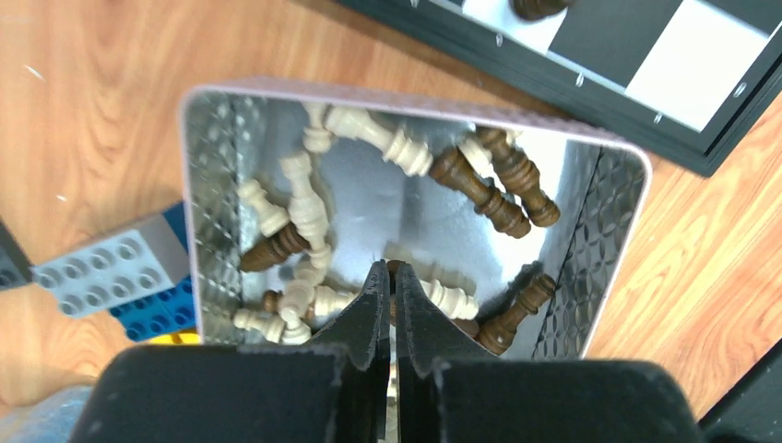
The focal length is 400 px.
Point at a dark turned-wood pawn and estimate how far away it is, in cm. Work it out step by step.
Location: (452, 171)
Endpoints: (438, 157), (523, 237)
Size in the image = √((523 − 438)² + (237 − 157)²) = 117 px
Real size ≈ 5.5 cm
Distance = focal length × real size ÷ size in the image = 400 × 5.5 ÷ 117 = 18.8 cm
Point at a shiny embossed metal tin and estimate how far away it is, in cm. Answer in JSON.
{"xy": [400, 217], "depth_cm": 20.2}
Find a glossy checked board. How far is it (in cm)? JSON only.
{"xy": [658, 68], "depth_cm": 15.0}
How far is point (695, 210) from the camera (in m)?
0.192
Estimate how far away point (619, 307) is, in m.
0.216
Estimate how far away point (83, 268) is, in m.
0.184
